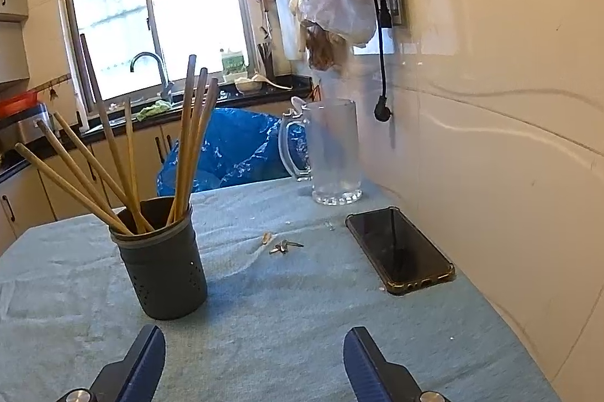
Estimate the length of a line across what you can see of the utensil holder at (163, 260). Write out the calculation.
Actual size ≈ 12.2 cm
Edges: (146, 200), (170, 319)
Size in pixels = √((170 − 146)² + (319 − 200)²) = 121 px
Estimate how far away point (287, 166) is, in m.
0.52
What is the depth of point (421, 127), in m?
0.53
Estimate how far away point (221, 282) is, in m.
0.36
